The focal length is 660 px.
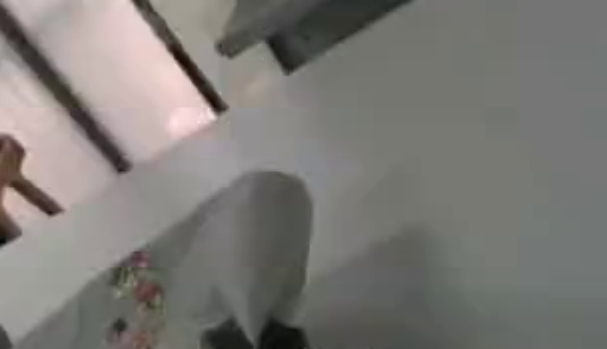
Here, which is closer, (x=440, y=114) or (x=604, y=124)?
(x=604, y=124)

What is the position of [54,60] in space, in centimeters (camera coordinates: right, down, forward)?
(-70.6, -32.2, 182.4)

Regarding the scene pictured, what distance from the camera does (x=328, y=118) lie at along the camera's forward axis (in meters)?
0.440

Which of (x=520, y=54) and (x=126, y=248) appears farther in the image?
(x=126, y=248)

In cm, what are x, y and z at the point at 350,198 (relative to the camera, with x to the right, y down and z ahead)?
(2.3, 1.2, 34.2)

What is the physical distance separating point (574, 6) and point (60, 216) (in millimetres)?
474

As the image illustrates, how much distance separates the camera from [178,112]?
1.862m

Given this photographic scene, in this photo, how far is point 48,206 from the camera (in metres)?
1.688

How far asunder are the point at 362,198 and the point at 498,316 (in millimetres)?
119

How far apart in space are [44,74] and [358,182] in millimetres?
1698

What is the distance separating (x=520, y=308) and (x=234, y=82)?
4.925ft

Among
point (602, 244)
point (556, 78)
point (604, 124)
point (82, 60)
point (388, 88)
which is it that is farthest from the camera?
point (82, 60)

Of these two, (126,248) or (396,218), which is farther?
(126,248)

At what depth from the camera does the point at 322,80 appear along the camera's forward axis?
496 millimetres

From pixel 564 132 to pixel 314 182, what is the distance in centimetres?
14.0

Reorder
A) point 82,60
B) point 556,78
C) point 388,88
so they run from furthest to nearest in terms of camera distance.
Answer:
point 82,60
point 388,88
point 556,78

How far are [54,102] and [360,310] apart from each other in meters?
1.831

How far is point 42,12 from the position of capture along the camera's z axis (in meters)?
1.748

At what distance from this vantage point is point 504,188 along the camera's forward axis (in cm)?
28.0

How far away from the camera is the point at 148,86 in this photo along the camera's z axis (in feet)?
6.004

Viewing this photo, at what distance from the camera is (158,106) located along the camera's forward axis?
185.7cm

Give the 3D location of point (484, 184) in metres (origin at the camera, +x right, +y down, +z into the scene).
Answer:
(0.075, 0.005, 0.288)

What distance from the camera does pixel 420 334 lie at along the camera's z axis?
9.48 inches
